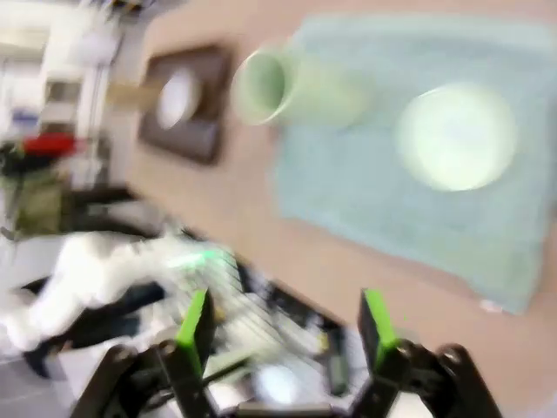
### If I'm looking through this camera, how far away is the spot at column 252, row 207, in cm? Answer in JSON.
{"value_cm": 60.6}

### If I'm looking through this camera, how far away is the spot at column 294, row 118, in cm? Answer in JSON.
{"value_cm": 34.2}

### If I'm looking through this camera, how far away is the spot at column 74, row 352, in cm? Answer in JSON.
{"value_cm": 101.1}

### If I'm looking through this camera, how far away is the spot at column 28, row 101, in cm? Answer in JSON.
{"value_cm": 275.1}

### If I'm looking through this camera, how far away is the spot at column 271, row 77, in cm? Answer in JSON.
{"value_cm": 36.6}

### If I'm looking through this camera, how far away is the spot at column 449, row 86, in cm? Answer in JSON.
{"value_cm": 33.4}

